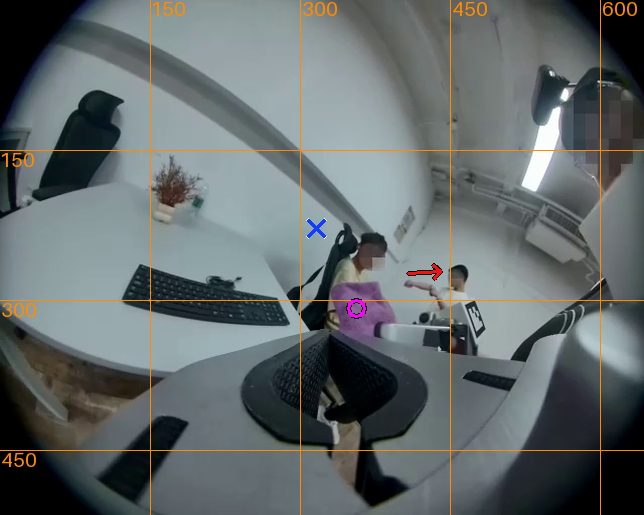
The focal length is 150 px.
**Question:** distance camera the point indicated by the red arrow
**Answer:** 2.32 m

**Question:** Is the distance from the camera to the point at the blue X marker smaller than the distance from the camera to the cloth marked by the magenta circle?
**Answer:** no

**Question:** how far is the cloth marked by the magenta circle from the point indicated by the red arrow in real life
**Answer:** 2.95 m

